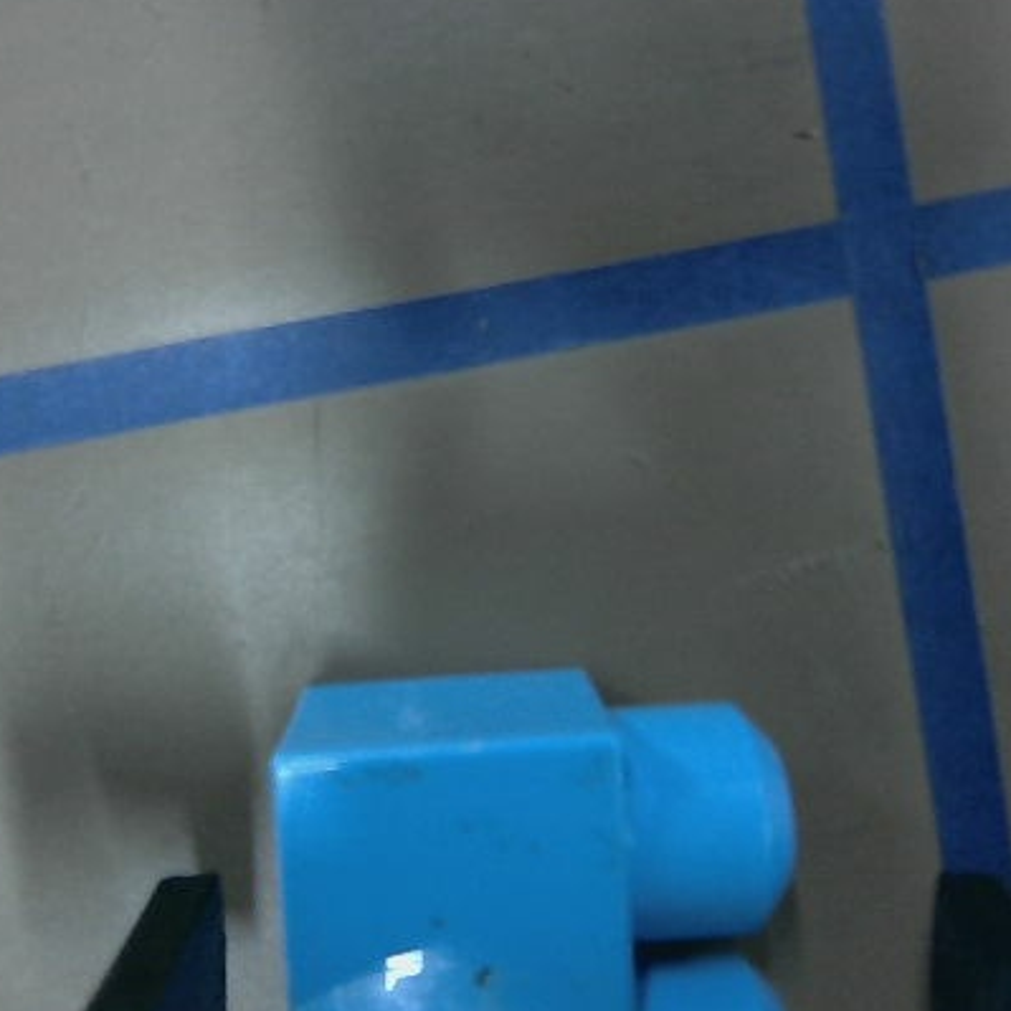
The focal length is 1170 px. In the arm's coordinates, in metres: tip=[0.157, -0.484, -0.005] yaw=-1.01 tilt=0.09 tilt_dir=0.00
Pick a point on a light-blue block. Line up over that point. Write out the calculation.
Light-blue block: at (490, 875)
Where the gripper would land: (586, 894)
Error right in the image ≈ -0.014 m
Error up in the image ≈ 0.016 m
Image right, in the arm's axes = (cos(yaw), sin(yaw)) = (cos(-1.01), sin(-1.01)) = (0.532, -0.847)
Image up, in the arm's axes = (-sin(yaw), cos(yaw)) = (0.847, 0.532)
Move = error right * image right + error up * image up = -0.014 * (0.532, -0.847) + 0.016 * (0.847, 0.532) = (0.006, 0.020) m
Target = tip + move = (0.157, -0.484) + (0.006, 0.020) = (0.163, -0.464) m
Length of the move = sqrt(0.006^2 + 0.020^2) = 0.021 m
Lined up already (within 0.02 m)? 0.021 >= 0.02, so no
